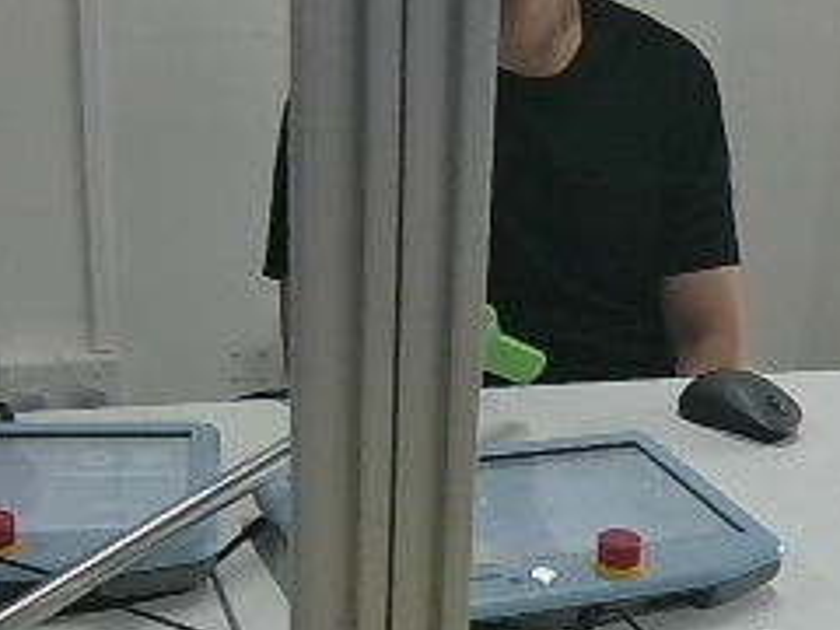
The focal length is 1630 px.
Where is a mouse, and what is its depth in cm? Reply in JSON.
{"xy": [729, 400], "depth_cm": 131.5}
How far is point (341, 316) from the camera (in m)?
0.530
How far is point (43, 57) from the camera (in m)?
2.258
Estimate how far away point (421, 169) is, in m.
0.522
